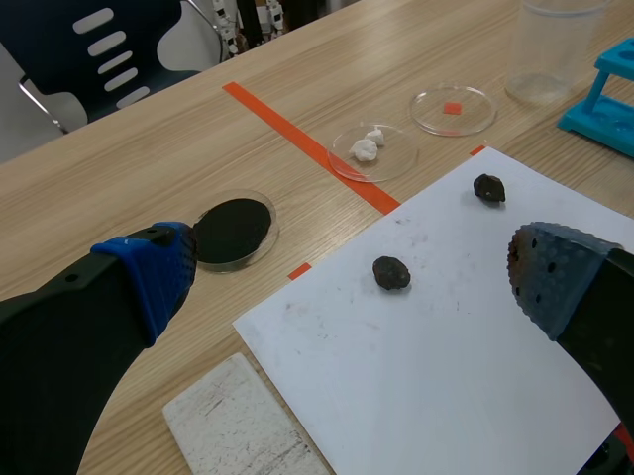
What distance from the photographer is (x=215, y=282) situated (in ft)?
1.079

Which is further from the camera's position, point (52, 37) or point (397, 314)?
point (52, 37)

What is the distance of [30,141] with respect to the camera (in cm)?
126.8

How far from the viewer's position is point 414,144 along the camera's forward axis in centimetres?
40.9

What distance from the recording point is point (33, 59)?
0.949 meters

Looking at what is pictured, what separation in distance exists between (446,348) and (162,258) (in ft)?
0.729

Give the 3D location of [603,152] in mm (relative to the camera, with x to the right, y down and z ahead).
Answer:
(270, -88, 367)

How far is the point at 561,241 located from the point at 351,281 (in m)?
0.228

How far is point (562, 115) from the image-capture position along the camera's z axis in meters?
0.409

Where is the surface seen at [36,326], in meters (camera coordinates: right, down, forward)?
(-0.046, 0.013, 0.062)

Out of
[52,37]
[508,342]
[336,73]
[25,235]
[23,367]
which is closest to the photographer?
[23,367]

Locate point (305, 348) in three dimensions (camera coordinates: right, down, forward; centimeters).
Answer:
(-1.1, 7.5, 28.1)

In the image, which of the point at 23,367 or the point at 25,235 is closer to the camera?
the point at 23,367

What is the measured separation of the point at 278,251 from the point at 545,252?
10.32 inches

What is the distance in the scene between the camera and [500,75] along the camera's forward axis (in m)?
0.470

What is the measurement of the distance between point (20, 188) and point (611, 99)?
2.156 ft

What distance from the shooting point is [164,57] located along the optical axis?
1.529 meters

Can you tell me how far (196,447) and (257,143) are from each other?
1.041 feet

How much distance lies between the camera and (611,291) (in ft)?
0.255

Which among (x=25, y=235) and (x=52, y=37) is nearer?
(x=25, y=235)

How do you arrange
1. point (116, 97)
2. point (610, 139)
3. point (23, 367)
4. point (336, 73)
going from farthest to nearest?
1. point (116, 97)
2. point (336, 73)
3. point (610, 139)
4. point (23, 367)

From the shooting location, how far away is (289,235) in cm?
35.2
